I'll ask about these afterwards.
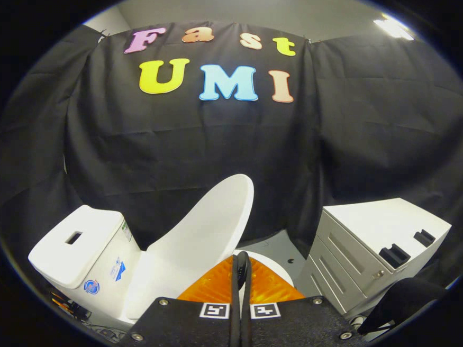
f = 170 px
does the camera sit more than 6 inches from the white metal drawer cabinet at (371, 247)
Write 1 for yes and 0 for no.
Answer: 1
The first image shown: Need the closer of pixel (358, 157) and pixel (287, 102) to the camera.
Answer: pixel (358, 157)
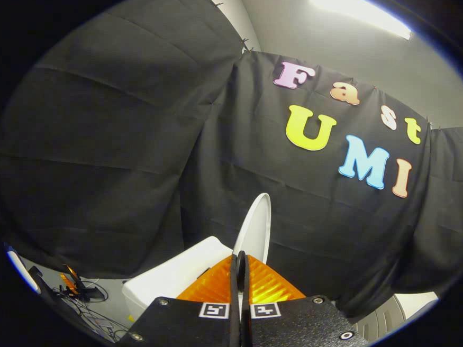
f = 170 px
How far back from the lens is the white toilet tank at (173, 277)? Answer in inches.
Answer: 10.5 inches
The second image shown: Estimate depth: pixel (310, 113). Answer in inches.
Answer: 41.3 inches
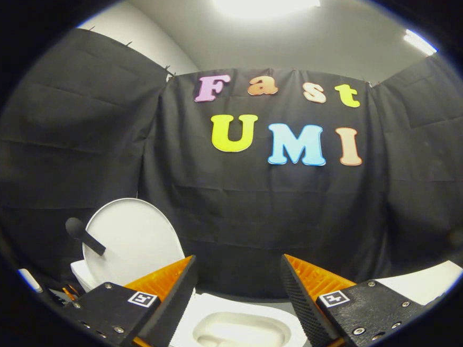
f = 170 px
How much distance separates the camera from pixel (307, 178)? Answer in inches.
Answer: 39.2 inches
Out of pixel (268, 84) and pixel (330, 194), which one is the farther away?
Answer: pixel (268, 84)
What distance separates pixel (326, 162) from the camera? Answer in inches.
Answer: 39.0 inches
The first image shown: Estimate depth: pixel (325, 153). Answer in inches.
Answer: 42.1 inches
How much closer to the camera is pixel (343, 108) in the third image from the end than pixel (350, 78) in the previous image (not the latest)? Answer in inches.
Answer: 5.4 inches
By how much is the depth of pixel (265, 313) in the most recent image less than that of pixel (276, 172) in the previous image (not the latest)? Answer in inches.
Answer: 26.0 inches
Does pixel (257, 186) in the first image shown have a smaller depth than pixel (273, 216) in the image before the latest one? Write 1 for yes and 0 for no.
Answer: 0
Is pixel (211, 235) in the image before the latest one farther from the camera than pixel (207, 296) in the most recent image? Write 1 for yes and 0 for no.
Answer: 1
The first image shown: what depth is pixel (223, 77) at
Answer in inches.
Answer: 37.9 inches
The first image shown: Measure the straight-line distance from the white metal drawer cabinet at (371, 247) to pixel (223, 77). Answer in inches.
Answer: 47.8 inches
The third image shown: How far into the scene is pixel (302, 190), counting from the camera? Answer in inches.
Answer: 38.8 inches
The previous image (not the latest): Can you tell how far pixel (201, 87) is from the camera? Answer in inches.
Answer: 38.4 inches
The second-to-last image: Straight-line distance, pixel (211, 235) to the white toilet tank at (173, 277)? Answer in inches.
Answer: 31.2 inches
